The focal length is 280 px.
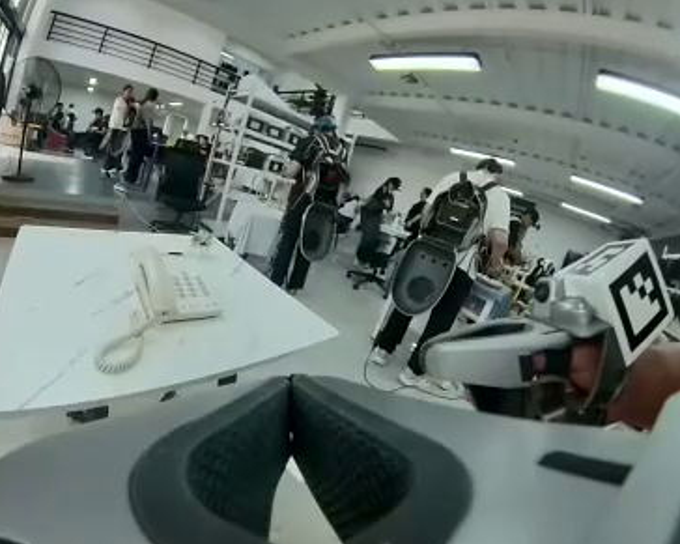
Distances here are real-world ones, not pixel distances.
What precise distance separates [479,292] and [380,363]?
0.87 m

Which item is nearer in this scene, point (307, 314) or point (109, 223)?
point (307, 314)

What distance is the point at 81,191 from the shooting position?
7.931 feet

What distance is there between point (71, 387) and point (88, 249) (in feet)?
1.72

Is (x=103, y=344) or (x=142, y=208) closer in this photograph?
(x=103, y=344)

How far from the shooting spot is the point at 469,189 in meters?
1.55

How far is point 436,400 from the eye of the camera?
6.284ft

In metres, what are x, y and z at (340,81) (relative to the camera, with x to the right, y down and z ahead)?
(0.106, -3.188, 4.156)

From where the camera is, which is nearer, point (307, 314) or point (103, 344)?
point (103, 344)

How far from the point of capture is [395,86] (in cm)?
401.0

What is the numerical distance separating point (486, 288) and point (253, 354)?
182.9 cm

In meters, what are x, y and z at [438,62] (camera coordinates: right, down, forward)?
(1.001, -1.947, 2.256)

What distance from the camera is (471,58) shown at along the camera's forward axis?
2027 millimetres

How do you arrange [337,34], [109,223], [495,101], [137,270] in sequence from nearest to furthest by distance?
1. [137,270]
2. [109,223]
3. [337,34]
4. [495,101]

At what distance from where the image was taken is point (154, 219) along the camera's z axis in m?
2.95

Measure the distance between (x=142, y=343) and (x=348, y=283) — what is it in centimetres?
326.1

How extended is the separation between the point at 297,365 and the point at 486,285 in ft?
4.62

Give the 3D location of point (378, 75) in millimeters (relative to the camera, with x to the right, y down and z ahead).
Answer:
(666, -2926, 3709)

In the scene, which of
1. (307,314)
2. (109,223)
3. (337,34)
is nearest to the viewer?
(307,314)

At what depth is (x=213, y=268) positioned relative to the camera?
810 millimetres

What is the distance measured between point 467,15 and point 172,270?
2945mm

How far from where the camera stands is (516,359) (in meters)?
0.18

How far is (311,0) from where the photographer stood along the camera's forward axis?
7.152ft
